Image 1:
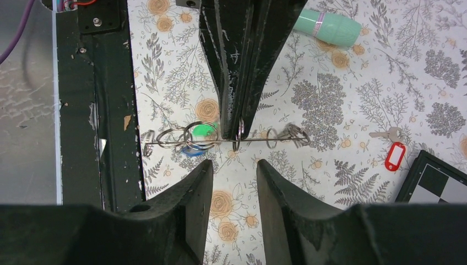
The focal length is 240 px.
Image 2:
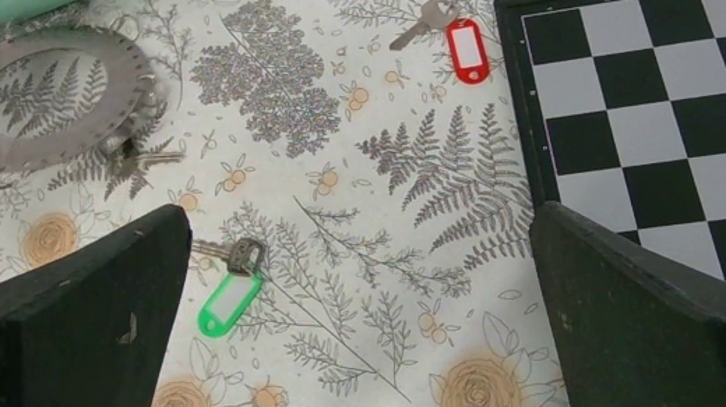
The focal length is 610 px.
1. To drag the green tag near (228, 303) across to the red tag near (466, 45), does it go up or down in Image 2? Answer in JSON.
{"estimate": "up"}
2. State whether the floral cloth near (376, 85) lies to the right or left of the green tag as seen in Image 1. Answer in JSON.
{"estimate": "right"}
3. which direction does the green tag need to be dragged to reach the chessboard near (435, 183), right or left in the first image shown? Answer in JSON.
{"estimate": "right"}
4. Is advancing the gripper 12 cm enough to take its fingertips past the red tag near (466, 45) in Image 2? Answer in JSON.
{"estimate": false}
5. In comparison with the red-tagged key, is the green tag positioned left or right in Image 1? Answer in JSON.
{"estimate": "left"}
